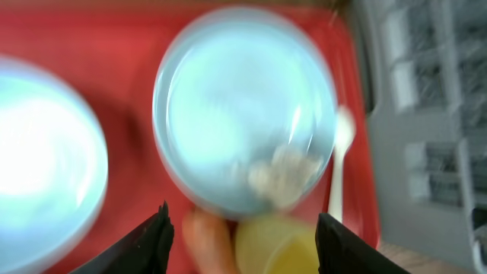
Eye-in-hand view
**Question:** Left/right offset of the red tray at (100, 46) with respect to the end effector, in millimeters?
**Answer:** 114 to the left

**Question:** Suppose you drive the end effector forward by 200 mm. Would you still come up short of the red tray?
**Answer:** nope

**Question:** The carrot — how far ahead of the fingertips along the approach axis, in millimeters?
**Answer:** 69

**Question:** Robot, how far up or down in your own frame do you need to shift to line up with the carrot, in millimeters?
**Answer:** 75 down

**Question:** Say whether I should move up or down, in my camera's view, to point at the red tray.
**Answer:** up

